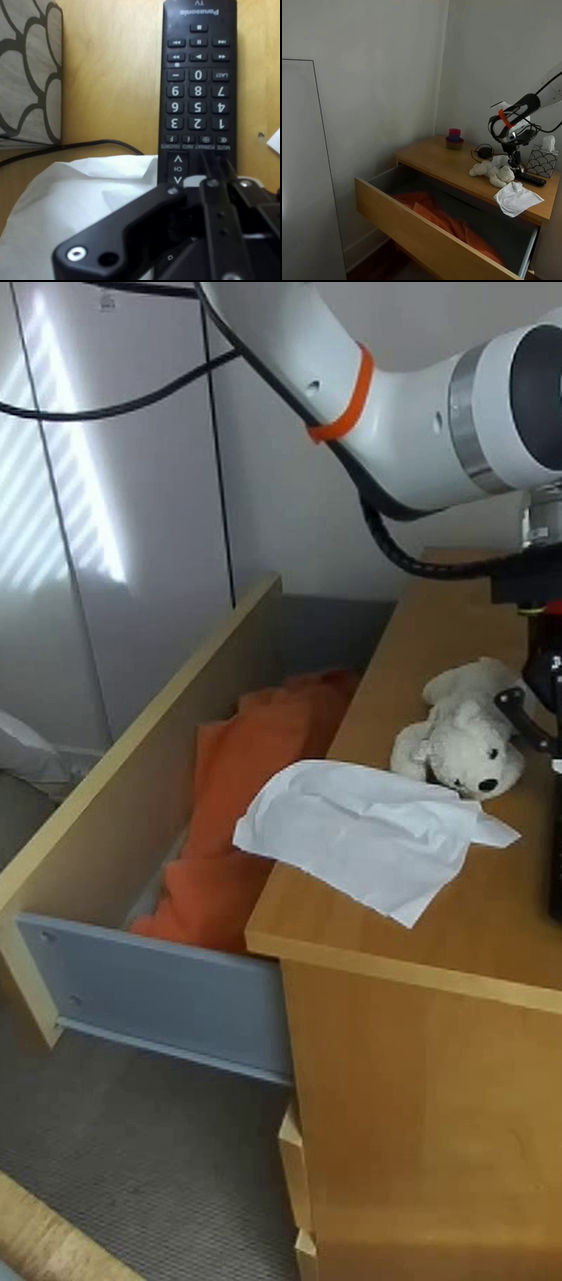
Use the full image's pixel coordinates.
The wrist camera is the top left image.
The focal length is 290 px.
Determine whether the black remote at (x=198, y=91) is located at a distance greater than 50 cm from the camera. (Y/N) N
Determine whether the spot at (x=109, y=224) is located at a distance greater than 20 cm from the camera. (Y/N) N
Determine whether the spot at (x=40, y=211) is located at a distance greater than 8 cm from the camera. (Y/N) Y
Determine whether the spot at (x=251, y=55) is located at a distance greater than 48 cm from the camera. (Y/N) N
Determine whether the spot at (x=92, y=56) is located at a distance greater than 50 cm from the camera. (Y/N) N
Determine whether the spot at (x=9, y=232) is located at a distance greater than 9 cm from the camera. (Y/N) Y
